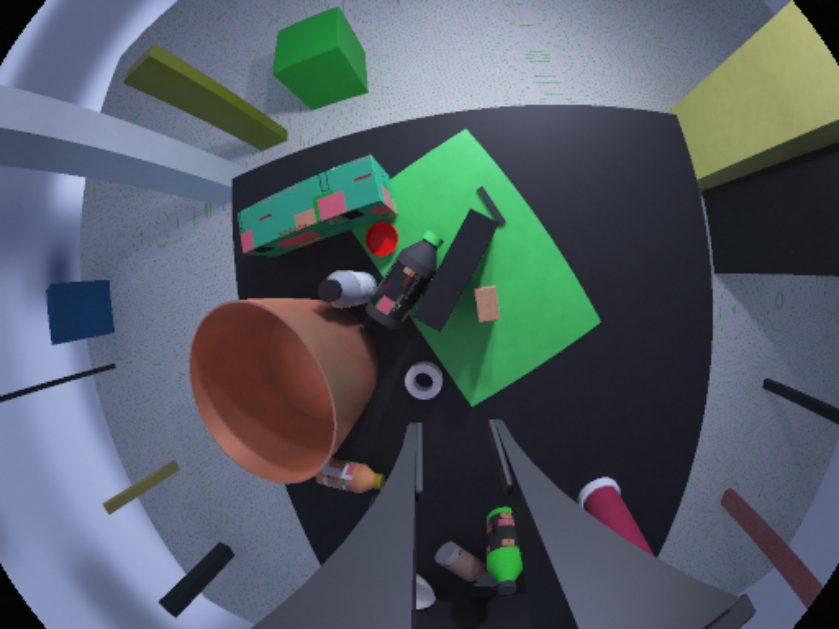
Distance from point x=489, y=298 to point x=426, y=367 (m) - 0.154 m
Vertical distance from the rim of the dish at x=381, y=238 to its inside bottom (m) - 0.008 m
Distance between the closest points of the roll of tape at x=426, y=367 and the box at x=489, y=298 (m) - 0.106 m
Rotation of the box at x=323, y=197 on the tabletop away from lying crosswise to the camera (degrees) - 14 degrees
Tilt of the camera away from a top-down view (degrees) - 12 degrees
